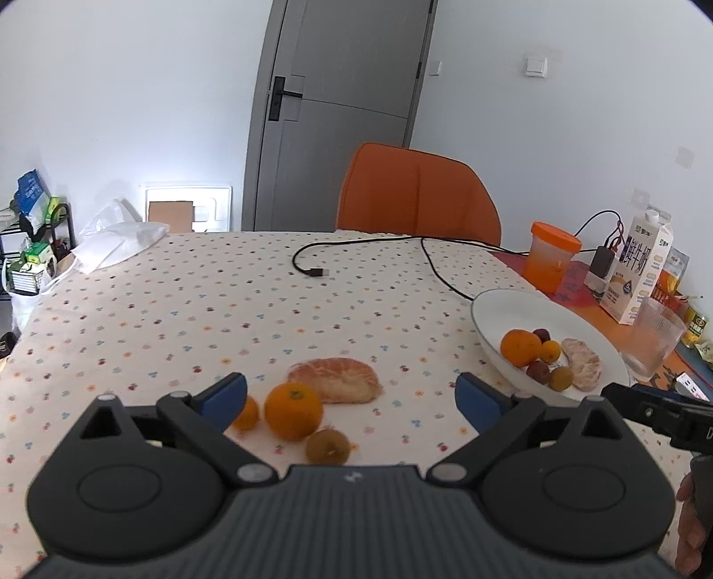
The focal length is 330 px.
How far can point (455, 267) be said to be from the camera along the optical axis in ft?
1.76

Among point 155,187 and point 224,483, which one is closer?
point 224,483

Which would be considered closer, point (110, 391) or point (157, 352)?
point (110, 391)

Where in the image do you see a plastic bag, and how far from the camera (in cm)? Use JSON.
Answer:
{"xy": [116, 245], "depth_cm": 34.4}

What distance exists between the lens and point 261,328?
0.31 metres

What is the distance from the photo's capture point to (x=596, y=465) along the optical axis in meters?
0.05

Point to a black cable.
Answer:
[356,241]

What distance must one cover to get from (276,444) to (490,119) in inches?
56.28

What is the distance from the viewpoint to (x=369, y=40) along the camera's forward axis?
4.496 ft

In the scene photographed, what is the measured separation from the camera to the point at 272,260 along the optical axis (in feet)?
1.44

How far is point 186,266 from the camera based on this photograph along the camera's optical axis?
385 mm

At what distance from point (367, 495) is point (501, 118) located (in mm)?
1429

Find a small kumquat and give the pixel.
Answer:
[246, 414]

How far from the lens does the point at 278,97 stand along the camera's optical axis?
1400 mm

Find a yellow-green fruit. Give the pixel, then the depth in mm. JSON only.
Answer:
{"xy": [327, 445], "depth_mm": 184}

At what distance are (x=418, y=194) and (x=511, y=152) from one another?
1.918 feet

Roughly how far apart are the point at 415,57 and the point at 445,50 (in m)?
0.21

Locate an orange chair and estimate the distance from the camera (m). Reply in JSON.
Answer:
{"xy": [419, 191], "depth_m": 0.845}

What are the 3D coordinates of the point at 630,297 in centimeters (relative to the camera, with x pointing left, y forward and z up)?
(-51.7, 45.6, -0.1)

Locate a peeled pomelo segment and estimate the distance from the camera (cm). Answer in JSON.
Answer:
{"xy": [337, 380], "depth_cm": 24.5}

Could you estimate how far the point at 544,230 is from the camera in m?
0.50

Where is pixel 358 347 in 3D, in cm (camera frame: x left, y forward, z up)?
(-0.5, 30.9, -4.7)

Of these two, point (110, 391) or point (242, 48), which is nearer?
point (110, 391)
